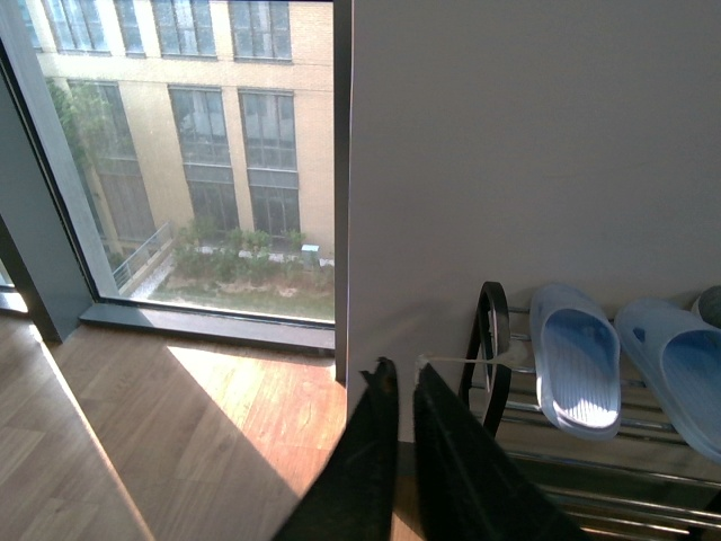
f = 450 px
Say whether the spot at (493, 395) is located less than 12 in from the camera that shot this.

No.

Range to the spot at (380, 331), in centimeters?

Roughly 70.3 cm.

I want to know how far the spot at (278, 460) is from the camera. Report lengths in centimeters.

It's roughly 100.5 cm from the lens.

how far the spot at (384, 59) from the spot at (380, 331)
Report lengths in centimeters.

That's roughly 38.7 cm.

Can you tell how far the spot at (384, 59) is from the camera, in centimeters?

Roughly 49.2 cm.

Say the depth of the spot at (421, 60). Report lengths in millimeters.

The camera is 488 mm from the spot at (421, 60).

